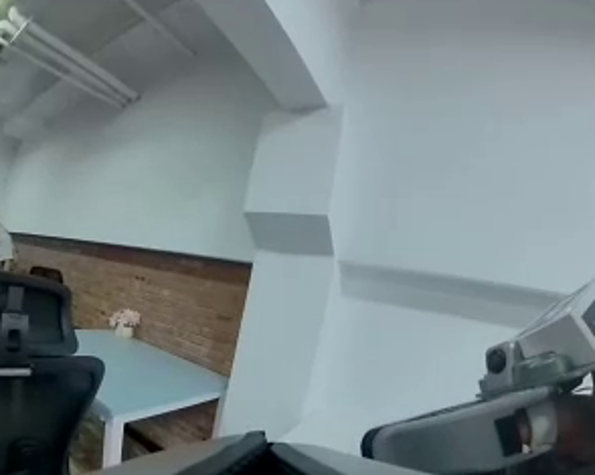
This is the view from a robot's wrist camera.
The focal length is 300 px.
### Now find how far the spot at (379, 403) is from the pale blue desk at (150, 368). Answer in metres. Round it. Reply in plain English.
~1.2m

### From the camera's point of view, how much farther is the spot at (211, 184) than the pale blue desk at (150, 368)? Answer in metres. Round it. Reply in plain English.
Just about 0.4m.

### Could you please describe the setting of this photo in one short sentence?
It is an indoor, office-like room with white walls, a strip of exposed brick and pipes near the ceiling.

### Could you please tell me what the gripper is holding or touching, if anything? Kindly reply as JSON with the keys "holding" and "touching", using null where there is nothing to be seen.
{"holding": null, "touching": null}

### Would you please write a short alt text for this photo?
A tilted view of a room with white walls, a black office chair and a pale table with pink flowers on it.

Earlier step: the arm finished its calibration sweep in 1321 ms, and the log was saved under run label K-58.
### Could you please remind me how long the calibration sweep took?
1321 ms

